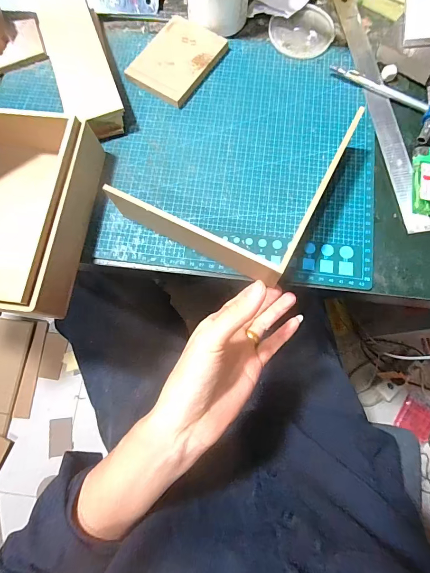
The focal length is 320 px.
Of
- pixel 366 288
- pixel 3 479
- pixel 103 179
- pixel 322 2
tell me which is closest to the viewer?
pixel 366 288

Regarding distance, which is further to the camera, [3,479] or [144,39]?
[3,479]

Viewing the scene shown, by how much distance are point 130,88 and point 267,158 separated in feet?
0.61

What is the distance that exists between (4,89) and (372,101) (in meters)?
0.43

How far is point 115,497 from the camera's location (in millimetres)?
264

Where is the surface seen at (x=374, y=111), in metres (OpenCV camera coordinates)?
(0.182, -0.200, 0.355)

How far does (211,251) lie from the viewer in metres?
0.33

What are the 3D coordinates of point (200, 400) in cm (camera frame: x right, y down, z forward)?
(-1.0, 8.1, 23.4)

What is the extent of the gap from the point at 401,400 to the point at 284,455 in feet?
2.53

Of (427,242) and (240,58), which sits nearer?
(427,242)

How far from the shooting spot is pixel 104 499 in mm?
269

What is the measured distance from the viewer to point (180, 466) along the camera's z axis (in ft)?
0.82

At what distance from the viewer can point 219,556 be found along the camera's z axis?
0.26 metres

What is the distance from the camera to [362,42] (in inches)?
14.79

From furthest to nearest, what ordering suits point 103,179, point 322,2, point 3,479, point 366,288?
point 3,479 → point 322,2 → point 103,179 → point 366,288

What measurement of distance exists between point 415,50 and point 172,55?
10.78 inches

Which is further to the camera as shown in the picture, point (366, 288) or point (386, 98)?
point (386, 98)

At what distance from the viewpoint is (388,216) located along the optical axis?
330 mm

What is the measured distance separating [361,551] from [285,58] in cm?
50.8

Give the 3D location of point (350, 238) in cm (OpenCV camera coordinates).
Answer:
(13.9, -5.0, 32.4)

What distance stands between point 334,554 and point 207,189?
33.8 cm

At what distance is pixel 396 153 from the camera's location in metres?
0.34

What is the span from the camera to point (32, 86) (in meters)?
0.38
